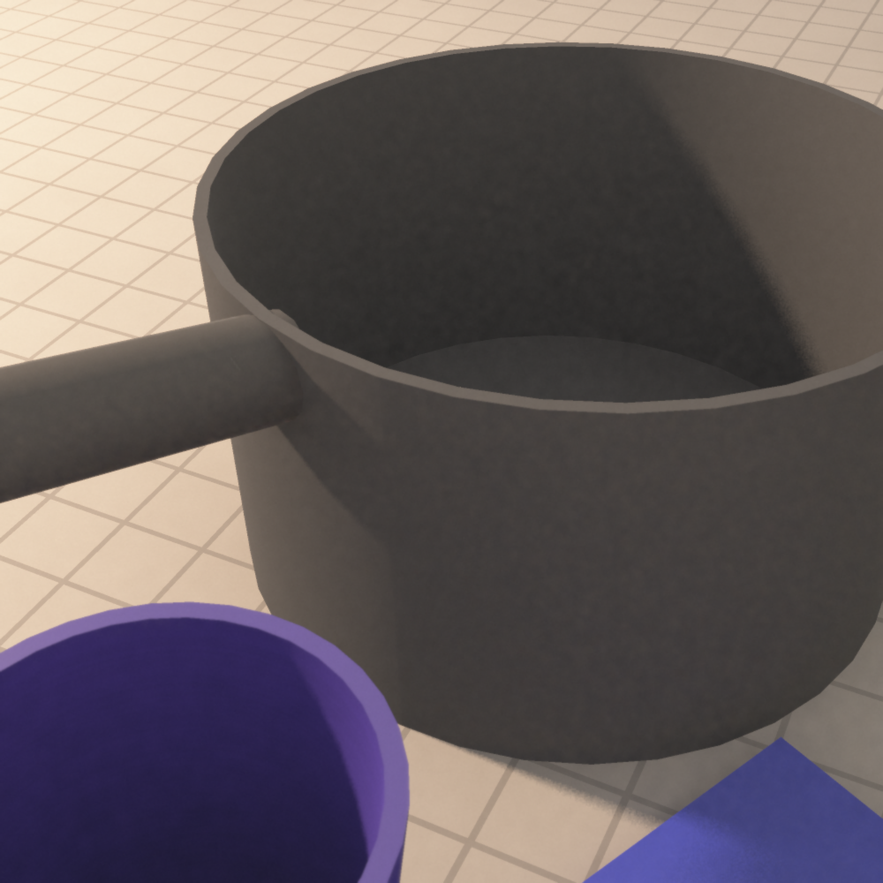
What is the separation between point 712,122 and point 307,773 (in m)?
0.230

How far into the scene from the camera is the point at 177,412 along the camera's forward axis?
8.76 inches

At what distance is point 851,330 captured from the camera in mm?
337

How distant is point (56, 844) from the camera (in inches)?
7.34

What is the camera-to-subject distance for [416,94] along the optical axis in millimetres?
344

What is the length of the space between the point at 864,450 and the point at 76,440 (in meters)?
0.141

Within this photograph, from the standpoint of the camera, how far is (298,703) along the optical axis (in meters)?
0.178

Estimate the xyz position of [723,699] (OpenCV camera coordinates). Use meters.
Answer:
(0.059, 0.054, 0.268)

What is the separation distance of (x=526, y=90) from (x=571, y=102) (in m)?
0.013

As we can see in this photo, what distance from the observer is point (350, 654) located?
27.9 cm

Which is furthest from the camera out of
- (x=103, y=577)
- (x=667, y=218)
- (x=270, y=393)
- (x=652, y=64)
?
(x=667, y=218)

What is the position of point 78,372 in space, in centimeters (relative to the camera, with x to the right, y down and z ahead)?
(-6.1, -1.2, 21.4)

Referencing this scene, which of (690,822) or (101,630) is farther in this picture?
(690,822)

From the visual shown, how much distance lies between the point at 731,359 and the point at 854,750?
0.452 ft

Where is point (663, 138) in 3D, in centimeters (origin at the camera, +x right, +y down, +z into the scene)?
(6.2, -8.4, 35.6)

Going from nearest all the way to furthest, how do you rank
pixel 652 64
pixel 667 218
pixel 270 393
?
1. pixel 270 393
2. pixel 652 64
3. pixel 667 218

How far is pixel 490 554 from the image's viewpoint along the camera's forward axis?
240 millimetres

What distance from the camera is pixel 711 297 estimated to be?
1.228ft

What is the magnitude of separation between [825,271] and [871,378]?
0.404ft

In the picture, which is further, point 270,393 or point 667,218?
point 667,218

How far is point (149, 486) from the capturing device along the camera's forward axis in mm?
350

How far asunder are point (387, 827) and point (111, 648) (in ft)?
0.167

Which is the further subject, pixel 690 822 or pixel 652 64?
pixel 652 64
